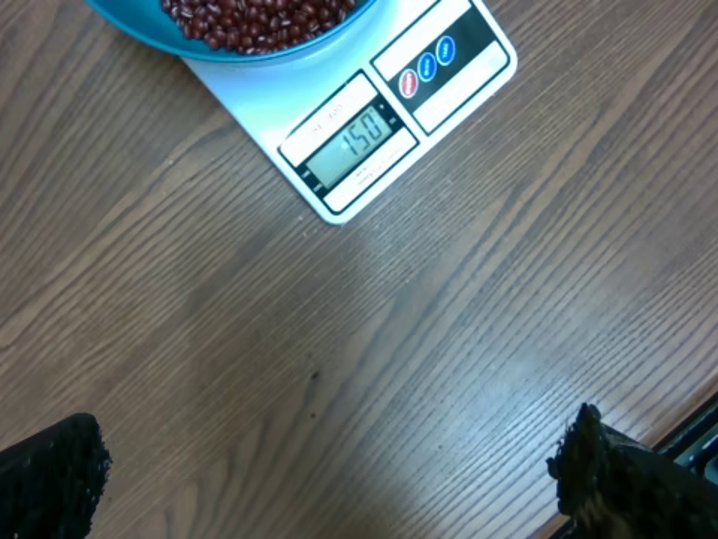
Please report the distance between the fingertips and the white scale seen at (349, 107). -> 229 mm
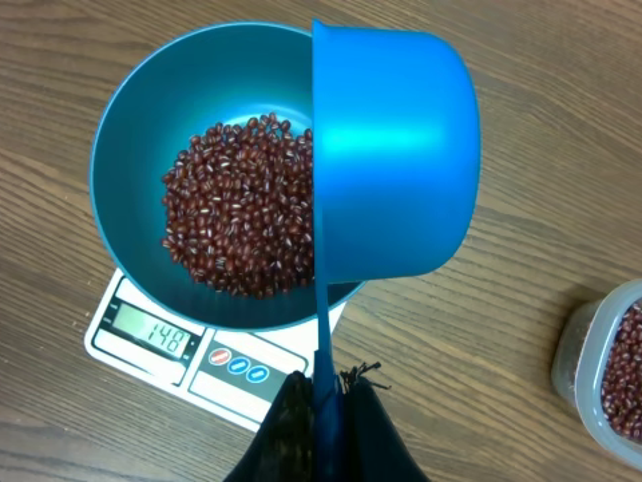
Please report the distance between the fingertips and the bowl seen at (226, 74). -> 230 mm
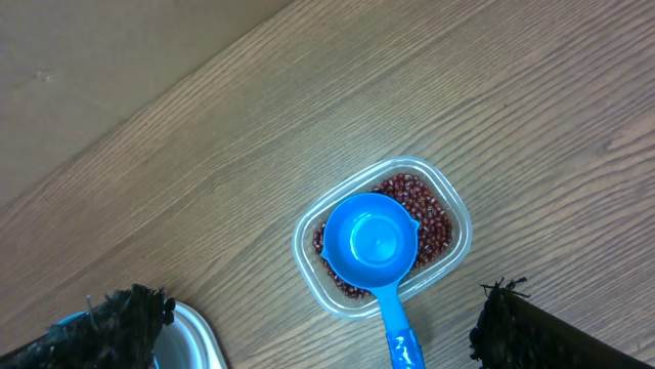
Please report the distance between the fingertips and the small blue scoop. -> 235 mm
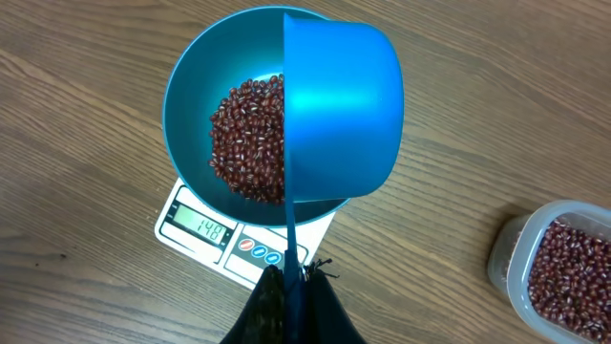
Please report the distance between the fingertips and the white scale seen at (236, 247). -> 223 mm
